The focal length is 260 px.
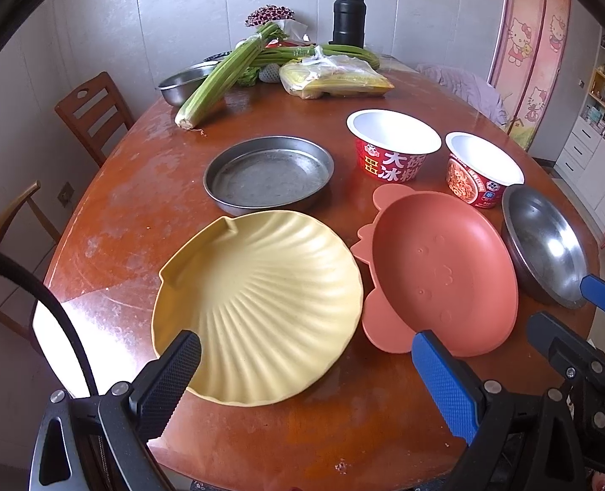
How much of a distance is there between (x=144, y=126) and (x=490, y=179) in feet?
1.977

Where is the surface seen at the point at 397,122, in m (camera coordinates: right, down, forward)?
(0.119, -0.158, 0.288)

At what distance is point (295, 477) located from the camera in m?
0.112

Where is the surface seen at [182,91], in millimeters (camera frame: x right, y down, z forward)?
(-249, -322, 426)

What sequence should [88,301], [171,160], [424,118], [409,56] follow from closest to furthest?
[88,301] < [171,160] < [424,118] < [409,56]

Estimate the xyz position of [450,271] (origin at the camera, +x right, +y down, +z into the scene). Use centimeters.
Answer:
(12.7, 2.1, 19.6)

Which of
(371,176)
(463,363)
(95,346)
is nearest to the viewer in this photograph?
(463,363)

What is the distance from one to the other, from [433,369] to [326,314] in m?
0.095

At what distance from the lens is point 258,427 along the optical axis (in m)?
0.134

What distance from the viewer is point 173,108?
18.87 inches

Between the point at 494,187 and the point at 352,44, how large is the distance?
70.1 centimetres

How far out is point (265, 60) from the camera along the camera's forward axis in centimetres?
48.0

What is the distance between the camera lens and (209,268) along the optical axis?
7.85 inches

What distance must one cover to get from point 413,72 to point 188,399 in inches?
38.77

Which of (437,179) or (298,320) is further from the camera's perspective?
(437,179)

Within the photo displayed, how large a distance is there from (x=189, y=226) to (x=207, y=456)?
205 mm

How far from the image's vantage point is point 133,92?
0.894 metres

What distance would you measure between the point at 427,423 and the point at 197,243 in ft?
0.714

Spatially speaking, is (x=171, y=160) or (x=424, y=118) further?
(x=424, y=118)

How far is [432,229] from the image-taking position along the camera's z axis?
22.1cm

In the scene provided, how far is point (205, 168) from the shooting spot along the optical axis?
1.003ft

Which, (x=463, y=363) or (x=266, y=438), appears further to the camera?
(x=266, y=438)

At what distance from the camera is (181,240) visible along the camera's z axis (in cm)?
23.1
